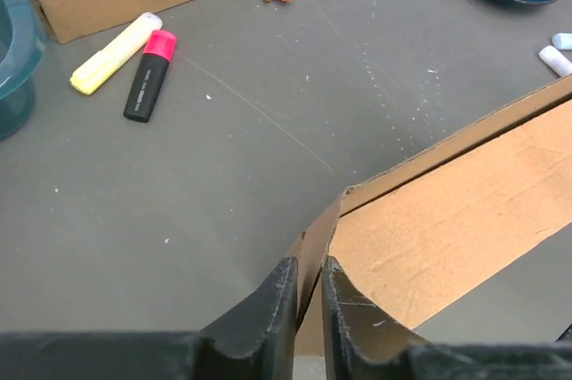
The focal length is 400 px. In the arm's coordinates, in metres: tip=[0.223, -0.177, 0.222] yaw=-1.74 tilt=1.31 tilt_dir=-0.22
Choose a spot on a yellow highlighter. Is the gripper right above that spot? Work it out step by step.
Yellow highlighter: pixel (89, 77)
Going straight down, the gripper lands at: (264, 340)
Error right in the picture ≈ -0.183 m
Error up in the picture ≈ 0.233 m
Picture right, in the arm's axes = (cos(yaw), sin(yaw)) = (cos(-1.74), sin(-1.74)) = (-0.168, -0.986)
Picture up, in the arm's axes = (-sin(yaw), cos(yaw)) = (0.986, -0.168)
Move = error right * picture right + error up * picture up = -0.183 * (-0.168, -0.986) + 0.233 * (0.986, -0.168) = (0.260, 0.141) m
Target = tip + move = (0.223, -0.177) + (0.260, 0.141) = (0.483, -0.036) m
Length of the move = sqrt(0.260^2 + 0.141^2) = 0.296 m
Lined up (within 0.02 m)? 0.296 >= 0.02, so no
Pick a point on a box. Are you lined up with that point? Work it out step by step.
Box: pixel (418, 234)
Going straight down, the gripper lands at: (264, 340)
Error right in the picture ≈ 0.057 m
Error up in the picture ≈ 0.027 m
Picture right, in the arm's axes = (cos(yaw), sin(yaw)) = (cos(-1.74), sin(-1.74)) = (-0.168, -0.986)
Picture up, in the arm's axes = (-sin(yaw), cos(yaw)) = (0.986, -0.168)
Move = error right * picture right + error up * picture up = 0.057 * (-0.168, -0.986) + 0.027 * (0.986, -0.168) = (0.017, -0.061) m
Target = tip + move = (0.223, -0.177) + (0.017, -0.061) = (0.240, -0.238) m
Length of the move = sqrt(0.017^2 + (-0.061)^2) = 0.063 m
Lined up (within 0.02 m)? 0.063 >= 0.02, so no
